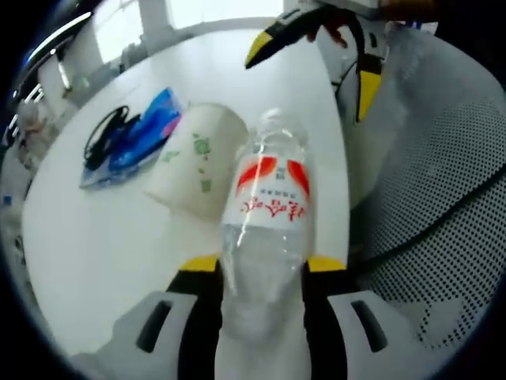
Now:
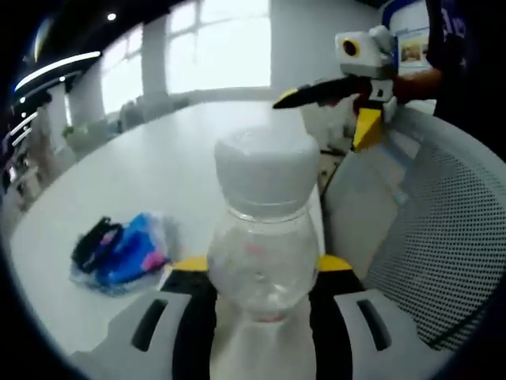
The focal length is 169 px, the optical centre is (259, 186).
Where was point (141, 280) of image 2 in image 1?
[159, 150]
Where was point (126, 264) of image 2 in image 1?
[144, 140]
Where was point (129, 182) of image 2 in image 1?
[143, 94]
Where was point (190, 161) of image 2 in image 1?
[205, 68]
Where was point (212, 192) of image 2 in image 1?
[230, 84]
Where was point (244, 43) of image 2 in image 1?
out of view
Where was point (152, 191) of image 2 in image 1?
hidden
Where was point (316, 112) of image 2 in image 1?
[331, 45]
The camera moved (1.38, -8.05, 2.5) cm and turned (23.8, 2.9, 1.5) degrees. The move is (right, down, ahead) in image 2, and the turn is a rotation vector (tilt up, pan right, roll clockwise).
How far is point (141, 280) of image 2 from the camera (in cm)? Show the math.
In image 1: (159, 150)
Lens distortion: too large to triangulate
Depth ≈ 14.4 cm
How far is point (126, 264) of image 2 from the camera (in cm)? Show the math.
In image 1: (144, 140)
Lens distortion: too large to triangulate
Depth ≈ 14.6 cm
